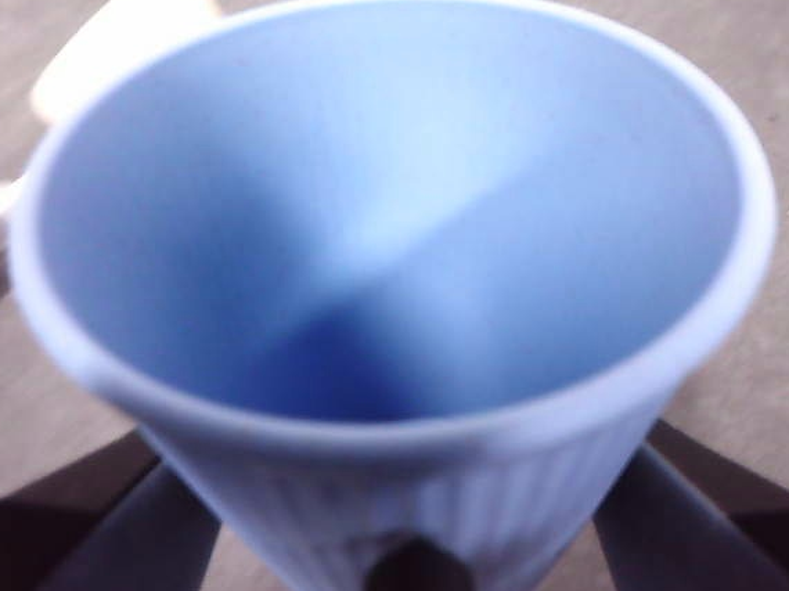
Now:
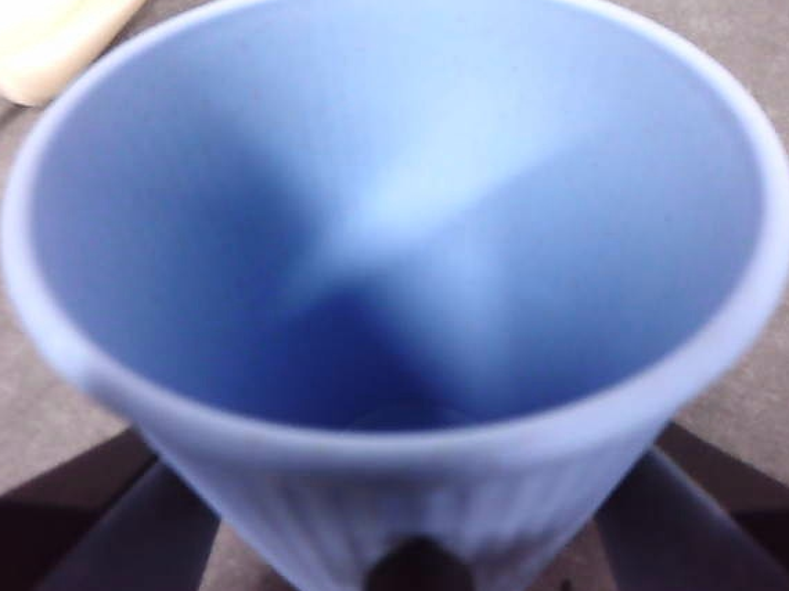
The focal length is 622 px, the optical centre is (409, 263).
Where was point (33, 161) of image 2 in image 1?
moved
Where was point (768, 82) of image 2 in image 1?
hidden
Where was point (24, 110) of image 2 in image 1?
hidden
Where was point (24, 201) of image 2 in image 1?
moved
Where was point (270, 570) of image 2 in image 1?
on the gripper
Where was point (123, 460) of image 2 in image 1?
on the gripper
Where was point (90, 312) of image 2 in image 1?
moved
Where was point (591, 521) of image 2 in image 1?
on the gripper
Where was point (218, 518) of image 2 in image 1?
on the gripper
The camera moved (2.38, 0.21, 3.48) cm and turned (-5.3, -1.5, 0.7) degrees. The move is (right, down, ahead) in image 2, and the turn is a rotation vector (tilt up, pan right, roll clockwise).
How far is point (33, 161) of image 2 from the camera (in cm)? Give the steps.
Match in image 1: it moved, so can't triangulate
Estimated depth: about 6.5 cm
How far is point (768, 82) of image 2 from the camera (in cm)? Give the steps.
Match in image 1: hidden, so can't triangulate
Estimated depth: about 21.6 cm
